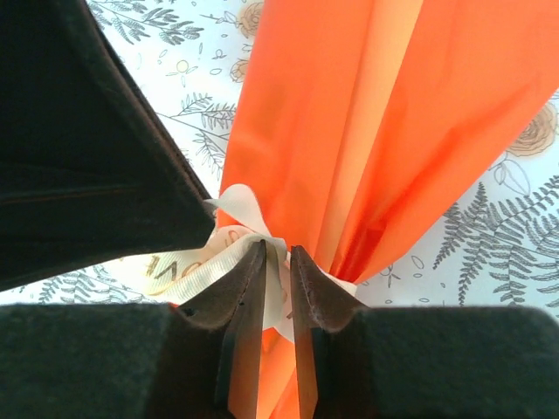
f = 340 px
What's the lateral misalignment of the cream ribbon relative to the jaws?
4.1 cm to the left.
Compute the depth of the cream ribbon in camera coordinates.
13.4 cm.
